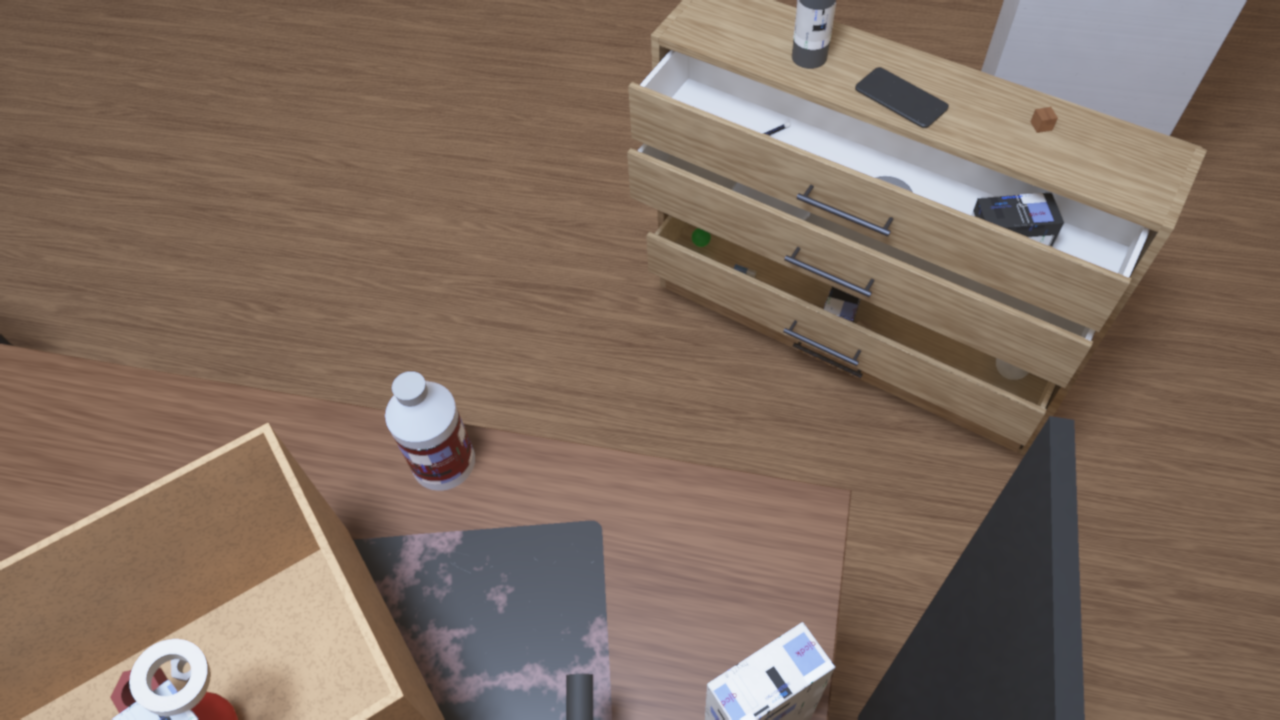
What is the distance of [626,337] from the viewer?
7.133 feet

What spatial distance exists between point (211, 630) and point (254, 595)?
48 millimetres

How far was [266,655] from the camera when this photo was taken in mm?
900

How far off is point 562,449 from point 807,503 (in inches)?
10.19

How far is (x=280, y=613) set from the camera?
0.92 meters

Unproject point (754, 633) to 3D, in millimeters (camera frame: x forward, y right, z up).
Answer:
(897, 107, -255)

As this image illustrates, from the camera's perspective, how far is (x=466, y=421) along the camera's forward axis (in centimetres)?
207.1

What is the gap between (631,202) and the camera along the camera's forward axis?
239.7cm

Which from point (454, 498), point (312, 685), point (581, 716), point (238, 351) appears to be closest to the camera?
point (581, 716)

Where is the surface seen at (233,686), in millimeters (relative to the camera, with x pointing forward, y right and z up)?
(886, -375, -301)

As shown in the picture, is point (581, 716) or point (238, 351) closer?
point (581, 716)

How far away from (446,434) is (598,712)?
291 mm

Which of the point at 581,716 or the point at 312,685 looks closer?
the point at 581,716

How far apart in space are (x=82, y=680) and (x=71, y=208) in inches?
77.04

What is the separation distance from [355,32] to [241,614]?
2.27 metres

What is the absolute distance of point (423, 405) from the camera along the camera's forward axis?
890 millimetres

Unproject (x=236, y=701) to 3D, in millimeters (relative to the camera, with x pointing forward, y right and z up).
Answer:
(878, -369, -312)

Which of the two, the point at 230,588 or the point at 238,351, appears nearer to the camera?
the point at 230,588

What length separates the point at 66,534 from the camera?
738 millimetres

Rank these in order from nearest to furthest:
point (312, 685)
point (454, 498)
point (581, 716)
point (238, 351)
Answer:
point (581, 716)
point (312, 685)
point (454, 498)
point (238, 351)

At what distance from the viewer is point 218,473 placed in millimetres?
786

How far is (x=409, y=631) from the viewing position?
0.91 meters

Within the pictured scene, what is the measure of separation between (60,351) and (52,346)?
28mm
